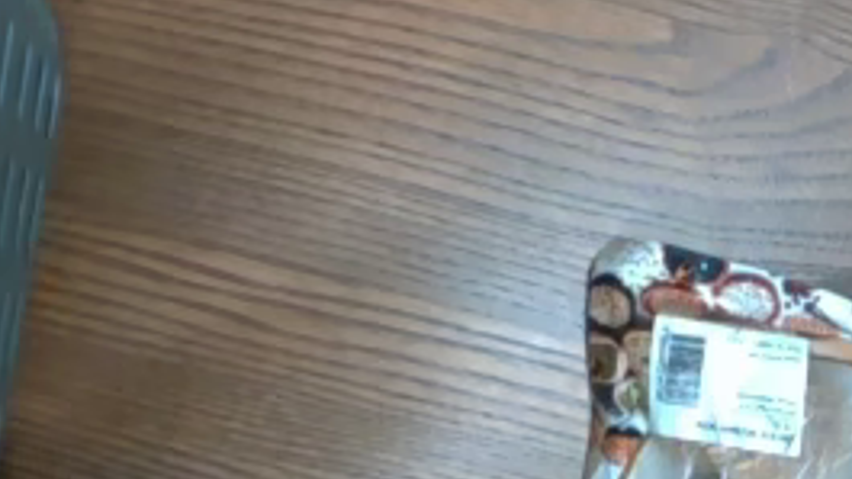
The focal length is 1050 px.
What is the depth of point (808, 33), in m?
0.384
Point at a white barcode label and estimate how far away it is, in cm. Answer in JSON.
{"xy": [725, 368], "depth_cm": 33.9}
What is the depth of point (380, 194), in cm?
37.6
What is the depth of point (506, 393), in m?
0.371
